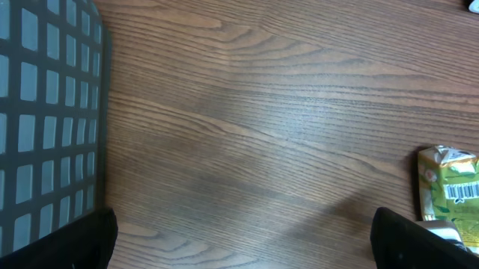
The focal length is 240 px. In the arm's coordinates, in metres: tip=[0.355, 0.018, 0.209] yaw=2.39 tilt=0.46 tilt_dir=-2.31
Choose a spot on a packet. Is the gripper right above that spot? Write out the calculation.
Packet: pixel (447, 167)
Spot straight below the gripper: (240, 161)
Error right in the picture ≈ 0.234 m
Error up in the picture ≈ 0.000 m
Picture right, in the arm's axes = (cos(yaw), sin(yaw)) = (cos(2.39), sin(2.39)) = (-0.731, 0.683)
Picture up, in the arm's axes = (-sin(yaw), cos(yaw)) = (-0.683, -0.731)
Move = error right × picture right + error up × picture up = 0.234 × (-0.731, 0.683) + 0.000 × (-0.683, -0.731) = (-0.171, 0.160) m
New position = tip + move = (0.355, 0.018) + (-0.171, 0.160) = (0.184, 0.178) m
Length of the move = √((-0.171)² + 0.160²) = 0.234 m
Lined up (within 0.02 m)? 0.234 ≥ 0.02, so no
